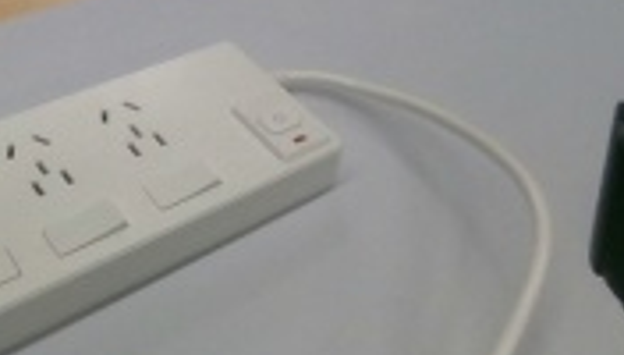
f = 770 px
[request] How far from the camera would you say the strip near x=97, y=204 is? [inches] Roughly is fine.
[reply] 11 in
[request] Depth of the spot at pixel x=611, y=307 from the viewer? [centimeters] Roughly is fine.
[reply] 34 cm
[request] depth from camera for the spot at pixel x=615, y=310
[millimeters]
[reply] 344 mm
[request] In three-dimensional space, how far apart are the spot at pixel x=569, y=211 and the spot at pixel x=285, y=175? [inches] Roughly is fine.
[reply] 5 in
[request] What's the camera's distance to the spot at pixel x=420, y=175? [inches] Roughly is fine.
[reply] 15 in
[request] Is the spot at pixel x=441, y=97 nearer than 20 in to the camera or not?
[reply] Yes
